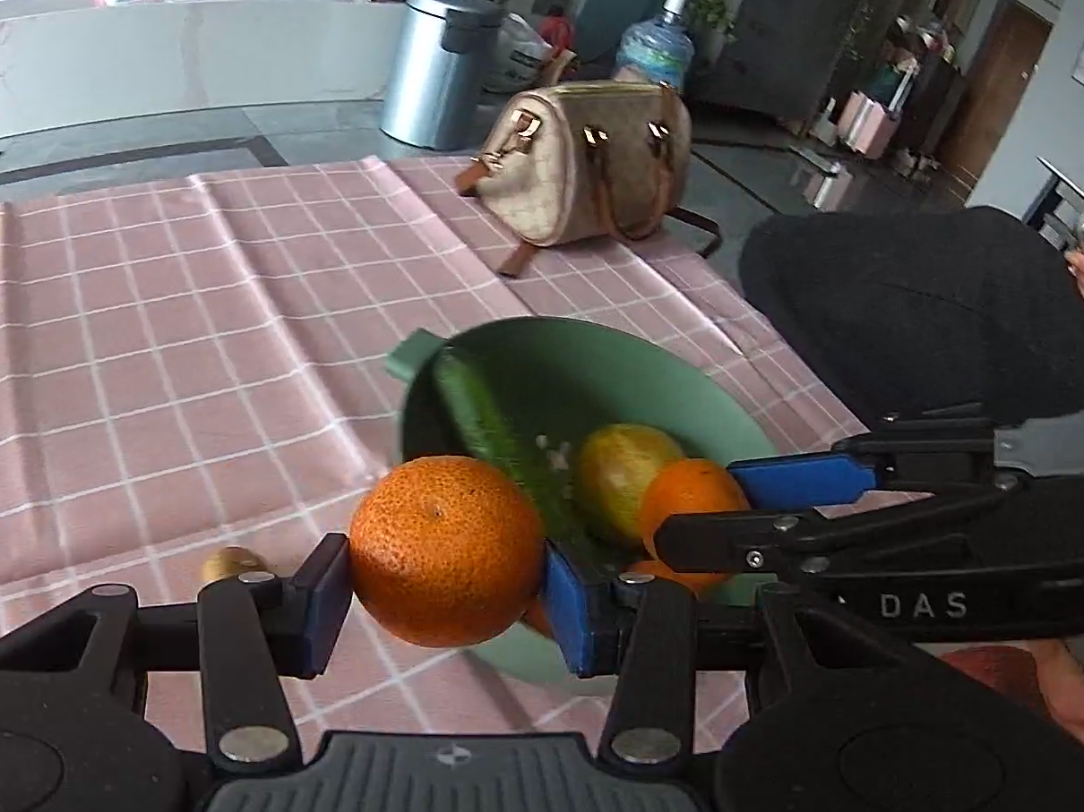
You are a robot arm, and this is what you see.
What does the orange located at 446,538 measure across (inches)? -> Around 1.6 in across.
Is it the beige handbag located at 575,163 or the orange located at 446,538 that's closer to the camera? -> The orange is nearer.
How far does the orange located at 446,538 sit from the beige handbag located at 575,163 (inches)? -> About 17.0 in, straight-line.
